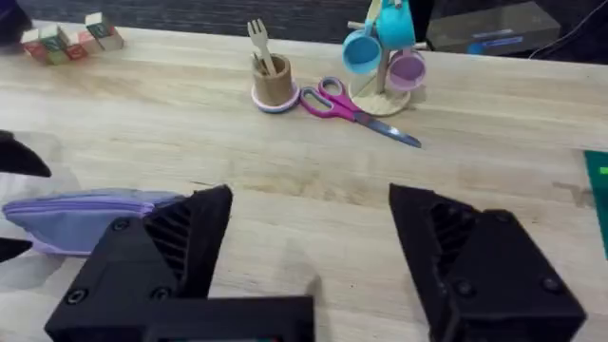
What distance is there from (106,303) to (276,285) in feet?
1.109

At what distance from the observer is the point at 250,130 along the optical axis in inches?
21.70

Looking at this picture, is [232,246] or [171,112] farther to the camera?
[171,112]

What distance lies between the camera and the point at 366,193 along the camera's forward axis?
484mm

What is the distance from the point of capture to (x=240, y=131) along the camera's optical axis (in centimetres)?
55.1

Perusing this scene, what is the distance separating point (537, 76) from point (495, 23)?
144.4 cm

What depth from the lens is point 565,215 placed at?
452mm

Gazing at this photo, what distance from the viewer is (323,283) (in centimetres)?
42.6

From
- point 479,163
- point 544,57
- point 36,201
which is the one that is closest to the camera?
point 36,201

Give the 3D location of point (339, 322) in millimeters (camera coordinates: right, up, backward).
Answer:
(36, -182, -403)

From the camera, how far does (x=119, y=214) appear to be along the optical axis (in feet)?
1.277

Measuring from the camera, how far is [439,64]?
59.9 centimetres

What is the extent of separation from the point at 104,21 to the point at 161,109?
0.693 feet

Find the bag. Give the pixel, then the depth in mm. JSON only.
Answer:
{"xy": [90, 218], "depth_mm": 395}

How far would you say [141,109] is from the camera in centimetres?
58.7

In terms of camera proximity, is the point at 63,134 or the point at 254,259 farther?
the point at 63,134

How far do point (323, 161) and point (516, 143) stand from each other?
284 millimetres

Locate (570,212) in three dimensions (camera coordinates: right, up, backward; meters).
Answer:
(0.342, -0.060, -0.453)
